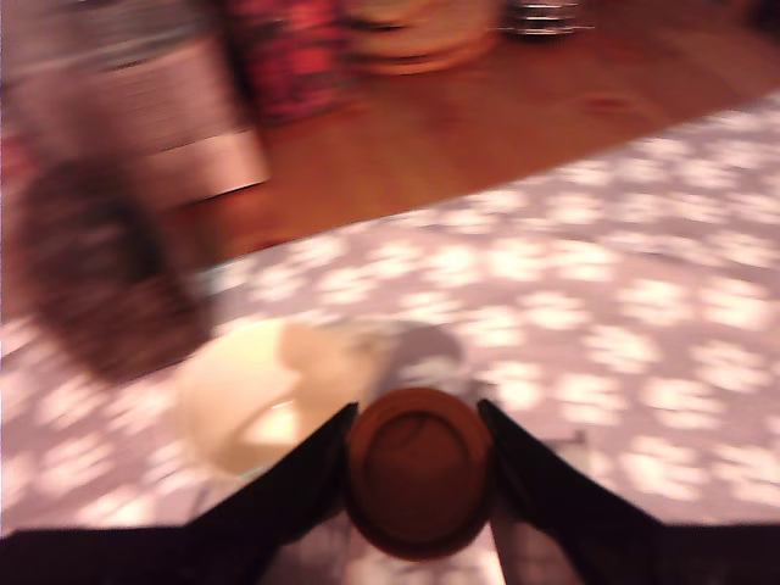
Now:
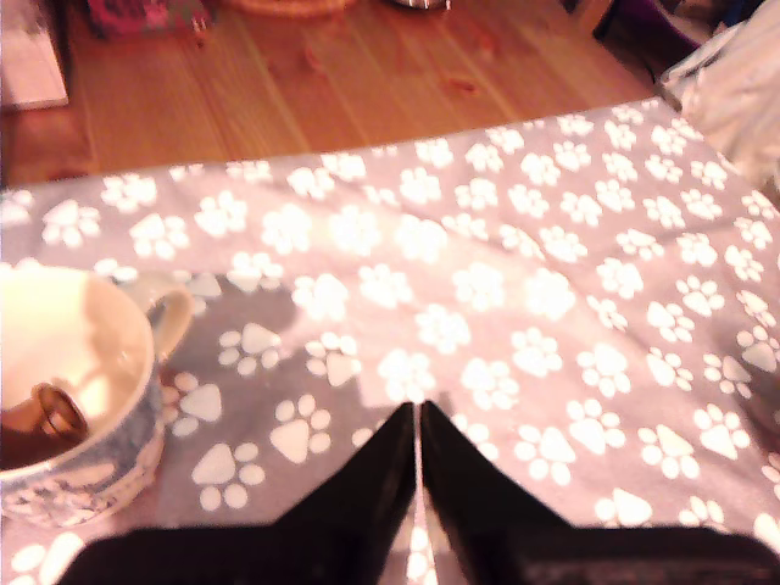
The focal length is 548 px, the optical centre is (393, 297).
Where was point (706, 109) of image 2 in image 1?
out of view
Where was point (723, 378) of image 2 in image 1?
out of view
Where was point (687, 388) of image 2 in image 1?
out of view
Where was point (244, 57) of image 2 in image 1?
[396, 119]
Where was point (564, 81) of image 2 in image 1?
[718, 77]
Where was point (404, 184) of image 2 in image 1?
[555, 209]
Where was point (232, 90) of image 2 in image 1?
[389, 150]
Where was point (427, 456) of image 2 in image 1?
on the gripper
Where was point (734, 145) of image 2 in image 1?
out of view
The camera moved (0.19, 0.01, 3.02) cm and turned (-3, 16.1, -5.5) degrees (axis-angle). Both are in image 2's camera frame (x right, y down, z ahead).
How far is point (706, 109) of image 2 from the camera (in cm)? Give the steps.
Match in image 1: out of view, so can't triangulate
Depth ≈ 63.7 cm
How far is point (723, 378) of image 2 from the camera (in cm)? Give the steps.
Match in image 1: out of view, so can't triangulate
Depth ≈ 34.4 cm
